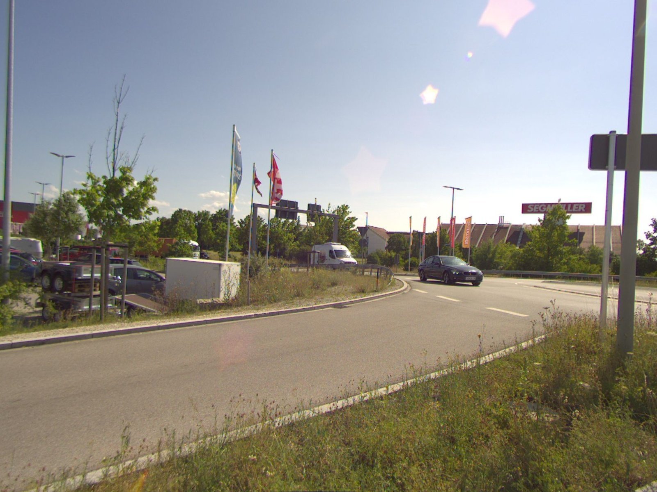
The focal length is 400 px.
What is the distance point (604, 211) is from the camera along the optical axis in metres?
5.87

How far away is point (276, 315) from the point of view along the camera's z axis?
8.61m

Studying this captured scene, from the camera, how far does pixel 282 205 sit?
4592 centimetres

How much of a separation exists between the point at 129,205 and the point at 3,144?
276 cm

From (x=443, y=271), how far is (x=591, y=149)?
15.1m

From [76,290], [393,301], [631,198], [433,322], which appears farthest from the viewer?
[76,290]

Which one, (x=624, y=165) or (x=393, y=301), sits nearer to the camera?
(x=624, y=165)

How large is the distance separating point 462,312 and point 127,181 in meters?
8.40

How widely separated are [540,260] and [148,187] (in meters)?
51.9

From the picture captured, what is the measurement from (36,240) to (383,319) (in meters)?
38.5

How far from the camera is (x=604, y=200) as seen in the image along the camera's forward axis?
5842 mm

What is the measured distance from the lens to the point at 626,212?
4.85 meters

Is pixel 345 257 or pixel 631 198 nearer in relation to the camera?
pixel 631 198

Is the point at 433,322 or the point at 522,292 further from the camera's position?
the point at 522,292

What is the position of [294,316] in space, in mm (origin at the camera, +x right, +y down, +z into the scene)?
(-716, 1415, 8443)

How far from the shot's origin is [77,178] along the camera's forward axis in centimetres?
988

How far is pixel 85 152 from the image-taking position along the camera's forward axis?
9.09 metres

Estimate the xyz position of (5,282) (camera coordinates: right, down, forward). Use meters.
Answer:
(-6.00, 0.65, 7.34)

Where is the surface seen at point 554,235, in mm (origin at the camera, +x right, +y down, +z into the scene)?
(27633, -1289, 50186)

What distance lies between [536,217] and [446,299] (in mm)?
44969

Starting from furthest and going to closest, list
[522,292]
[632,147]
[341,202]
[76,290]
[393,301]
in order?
[341,202] > [522,292] > [76,290] > [393,301] > [632,147]

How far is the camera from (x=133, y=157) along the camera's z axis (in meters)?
9.90

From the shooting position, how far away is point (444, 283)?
17854 mm
